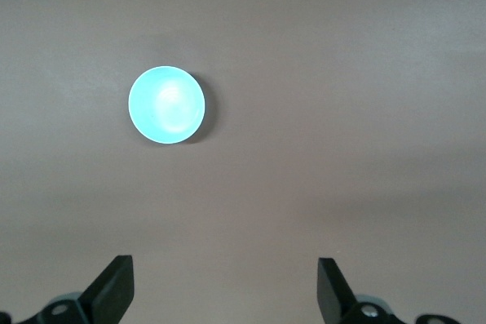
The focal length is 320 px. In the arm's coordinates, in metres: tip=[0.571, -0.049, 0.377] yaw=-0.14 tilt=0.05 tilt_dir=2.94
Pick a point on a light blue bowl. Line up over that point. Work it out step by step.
Light blue bowl: pixel (165, 105)
Where the gripper would land: (251, 159)
Error right in the image ≈ -0.139 m
Error up in the image ≈ 0.093 m
Image right, in the arm's axes = (cos(yaw), sin(yaw)) = (cos(-0.14), sin(-0.14)) = (0.990, -0.140)
Image up, in the arm's axes = (-sin(yaw), cos(yaw)) = (0.140, 0.990)
Move = error right × image right + error up × image up = -0.139 × (0.990, -0.140) + 0.093 × (0.140, 0.990) = (-0.125, 0.112) m
Target = tip + move = (0.571, -0.049) + (-0.125, 0.112) = (0.446, 0.063) m
Length of the move = √((-0.125)² + 0.112²) = 0.168 m
Lined up before moving (within 0.02 m)? 0.168 ≥ 0.02, so no
